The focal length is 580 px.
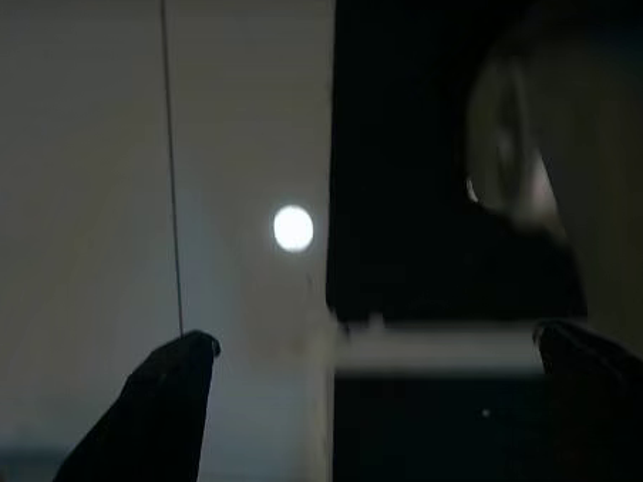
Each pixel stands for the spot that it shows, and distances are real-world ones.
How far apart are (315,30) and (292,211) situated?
21.2 centimetres

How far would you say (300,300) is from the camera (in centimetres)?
75.1

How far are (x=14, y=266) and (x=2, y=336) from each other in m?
0.11

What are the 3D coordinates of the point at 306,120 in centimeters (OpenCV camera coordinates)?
(-1.7, -14.3, 69.1)

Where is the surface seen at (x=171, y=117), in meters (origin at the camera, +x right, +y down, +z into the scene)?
(-0.187, -0.155, 0.729)

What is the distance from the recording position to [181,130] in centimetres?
73.1

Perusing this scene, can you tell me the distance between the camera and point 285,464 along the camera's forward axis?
0.81 meters

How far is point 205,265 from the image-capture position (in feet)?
2.52

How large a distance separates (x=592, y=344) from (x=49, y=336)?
0.87 metres

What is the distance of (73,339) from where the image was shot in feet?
2.72

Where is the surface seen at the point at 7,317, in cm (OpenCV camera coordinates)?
(-45.8, 11.3, 83.9)

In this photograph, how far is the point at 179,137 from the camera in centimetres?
73.3

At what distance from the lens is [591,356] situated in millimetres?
91

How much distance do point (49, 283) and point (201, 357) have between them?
2.649ft

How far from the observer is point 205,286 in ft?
2.54

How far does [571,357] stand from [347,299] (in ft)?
2.10

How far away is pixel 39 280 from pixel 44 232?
0.07 metres

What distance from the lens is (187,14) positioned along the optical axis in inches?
27.15
